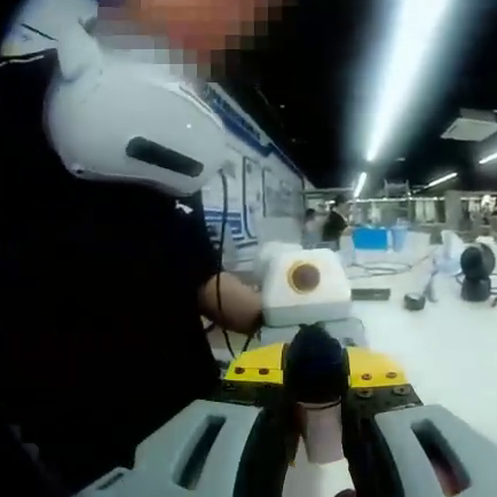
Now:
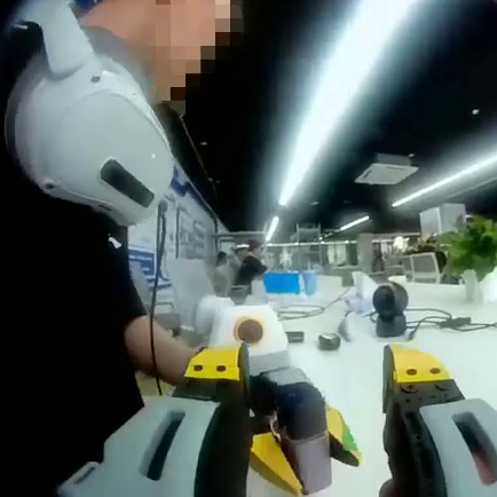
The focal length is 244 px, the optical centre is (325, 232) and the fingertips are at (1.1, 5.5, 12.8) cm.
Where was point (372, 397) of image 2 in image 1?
[449, 365]
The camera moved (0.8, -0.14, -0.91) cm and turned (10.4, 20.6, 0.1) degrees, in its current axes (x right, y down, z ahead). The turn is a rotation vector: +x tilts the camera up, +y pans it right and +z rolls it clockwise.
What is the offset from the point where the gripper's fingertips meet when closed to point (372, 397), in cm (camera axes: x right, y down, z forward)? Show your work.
Same point in image 1: (449, 365)
Lens distortion: too large to triangulate
Estimated depth ≈ 28.0 cm
Right of the camera ≈ 6.7 cm
Down from the camera ≈ 23.4 cm
Offset = (right, down, depth) − fingertips = (6.7, 23.4, 28.0) − (1.1, 5.5, 12.8) = (5.6, 17.9, 15.2) cm
Between the fingers? no
